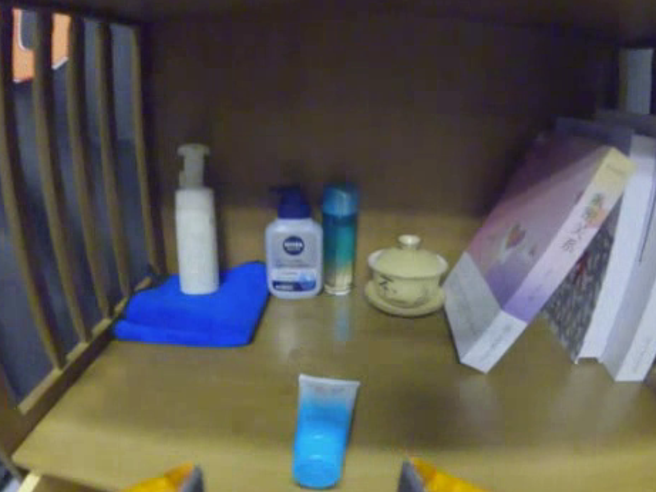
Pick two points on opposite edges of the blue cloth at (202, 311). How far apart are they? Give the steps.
Actual span ≈ 15.9 cm
Edges: (116, 327), (266, 300)
Span in the image = √((266 − 116)² + (327 − 300)²) = 152 px
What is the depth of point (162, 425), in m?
0.317
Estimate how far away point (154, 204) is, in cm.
50.8
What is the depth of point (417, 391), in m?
0.360
